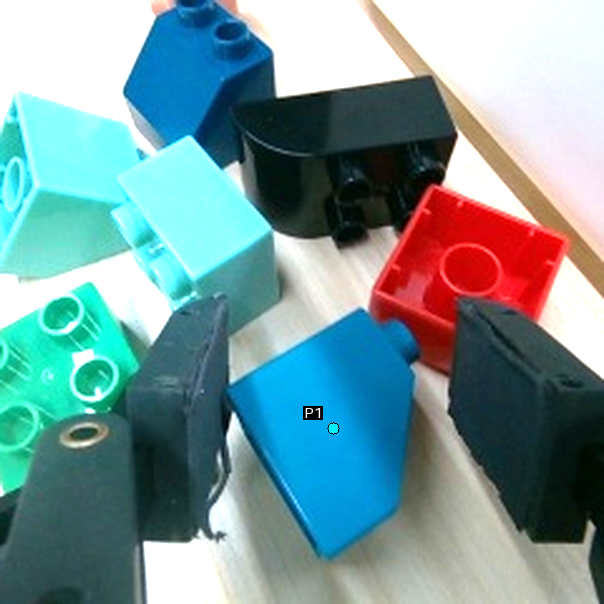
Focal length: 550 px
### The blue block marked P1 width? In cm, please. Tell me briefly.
The blue block marked P1: about 2.7 centimetres.

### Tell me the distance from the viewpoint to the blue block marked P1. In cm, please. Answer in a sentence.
It's 8.9 centimetres away.

